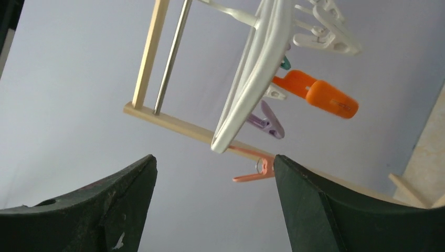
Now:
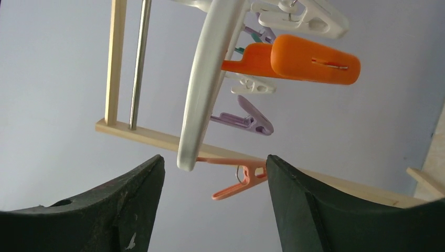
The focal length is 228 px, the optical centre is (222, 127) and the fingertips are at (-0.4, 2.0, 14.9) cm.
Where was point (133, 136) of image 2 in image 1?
[157, 120]
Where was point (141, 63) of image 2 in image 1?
[173, 58]
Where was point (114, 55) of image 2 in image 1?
[151, 48]
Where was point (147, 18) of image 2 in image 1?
[185, 17]
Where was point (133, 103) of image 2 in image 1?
[160, 91]
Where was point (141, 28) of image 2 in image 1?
[179, 26]
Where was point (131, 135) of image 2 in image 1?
[156, 119]
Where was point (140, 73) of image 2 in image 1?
[171, 67]
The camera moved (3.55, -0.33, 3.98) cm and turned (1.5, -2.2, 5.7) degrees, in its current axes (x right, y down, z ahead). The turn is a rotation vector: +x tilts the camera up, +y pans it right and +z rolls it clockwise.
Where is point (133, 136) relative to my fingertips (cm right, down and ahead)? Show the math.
In image 1: (157, 120)
Lens distortion: small
With the camera's turn undone = (157, 120) rotated by (-1.5, 2.2, -5.7) degrees = (166, 132)
Disparity in x = 166 - 133 = 33 px
Pixels from centre = 166 - 222 = -56 px
Depth = (focal length * move right - pixels from centre * move ahead) / disparity = (228 * 3.55 - (-56) * 3.98) / 33 = (809.4 - (-222.88)) / 33 = 1032.28 / 33 = 31.3 cm
Right of the camera = (x - centre x) * depth / focal length = (133 - 222) * 31.3 / 228 = -12.2 cm
Down from the camera = (y - centre y) * depth / focal length = (136 - 127) * 31.3 / 228 = 1.2 cm
From the fingertips = (right, down, depth) - fingertips = (-12.2, 1.2, 31.3) - (-0.4, 2.0, 14.9) = (-11.8, -0.8, 16.4) cm
Would closing now pinch that exact spot? no
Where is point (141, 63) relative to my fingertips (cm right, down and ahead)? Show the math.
In image 1: (173, 58)
Lens distortion: small
With the camera's turn undone = (173, 58) rotated by (-1.5, 2.2, -5.7) degrees = (176, 70)
Disparity in x = 176 - 141 = 35 px
Pixels from centre = 176 - 222 = -46 px
Depth = (focal length * move right - pixels from centre * move ahead) / disparity = (228 * 3.55 - (-46) * 3.98) / 35 = (809.4 - (-183.08)) / 35 = 992.48 / 35 = 28.4 cm
Right of the camera = (x - centre x) * depth / focal length = (141 - 222) * 28.4 / 228 = -10.1 cm
Down from the camera = (y - centre y) * depth / focal length = (63 - 127) * 28.4 / 228 = -8.0 cm
From the fingertips = (right, down, depth) - fingertips = (-10.1, -8.0, 28.4) - (-0.4, 2.0, 14.9) = (-9.7, -10.0, 13.5) cm
Would closing now pinch that exact spot? no
